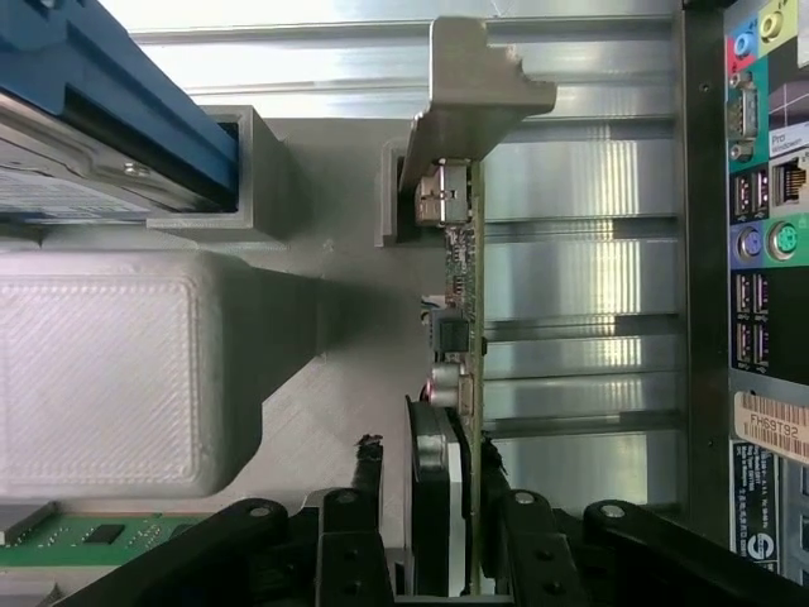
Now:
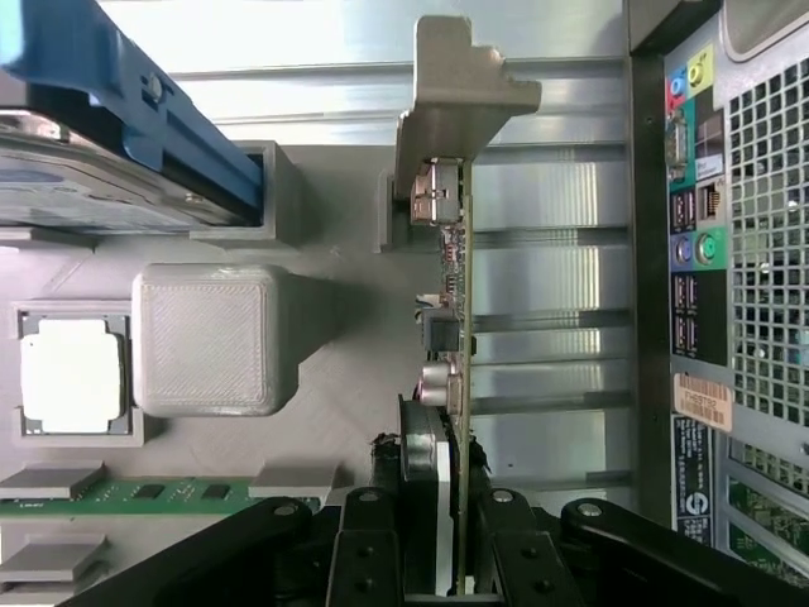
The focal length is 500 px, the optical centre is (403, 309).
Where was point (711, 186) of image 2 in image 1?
[791, 163]
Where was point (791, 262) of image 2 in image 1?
out of view
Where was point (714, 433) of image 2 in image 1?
[782, 462]
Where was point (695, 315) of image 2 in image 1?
[766, 321]
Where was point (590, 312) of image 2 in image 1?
[630, 318]
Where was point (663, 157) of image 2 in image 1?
[722, 132]
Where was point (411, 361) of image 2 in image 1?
[418, 369]
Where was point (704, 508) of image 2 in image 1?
[770, 552]
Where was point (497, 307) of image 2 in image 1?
[518, 311]
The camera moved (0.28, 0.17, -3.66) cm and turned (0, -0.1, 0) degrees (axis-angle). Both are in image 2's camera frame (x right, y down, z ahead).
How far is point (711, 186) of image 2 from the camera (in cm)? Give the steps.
Match in image 1: (791, 163)
Lens distortion: small
With the camera's turn undone = (791, 163) rotated by (0, 0.1, 0) degrees = (792, 163)
Parallax in x = 792 − 711 = 81 px
Pixels from centre = 792 − 403 = 389 px
Depth = (focal length × move right − pixels from centre × move ahead) ÷ parallax = (500 × 0.28 − 389 × (-3.66)) ÷ 81 = (140 − (-1423.74)) ÷ 81 = 1563.74 ÷ 81 = 19.3 cm
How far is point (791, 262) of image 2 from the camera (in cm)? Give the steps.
Match in image 1: out of view, so can't triangulate
Estimated depth ≈ 15.4 cm
